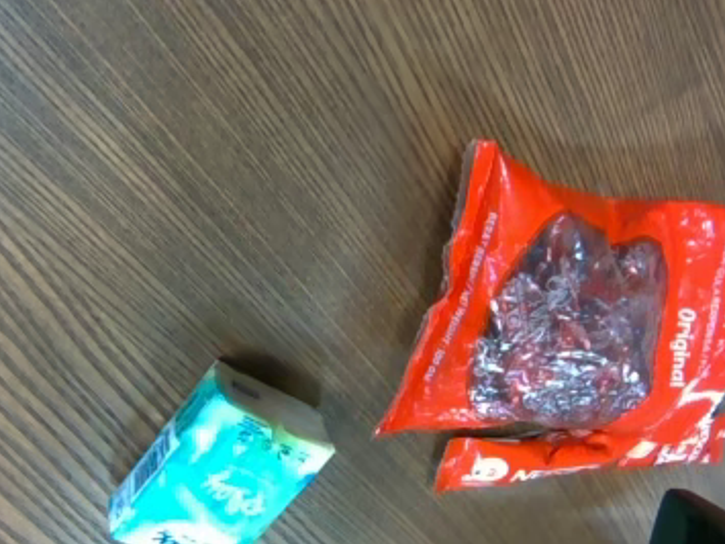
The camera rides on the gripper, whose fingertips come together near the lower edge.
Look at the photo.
How far does the bag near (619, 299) sit to either side of the jaws?
1. left: 10.4cm 2. right: 10.4cm
2
Would moving the gripper 19cm in its pointing direction leave it still before the bag?
1. No 2. Yes
1
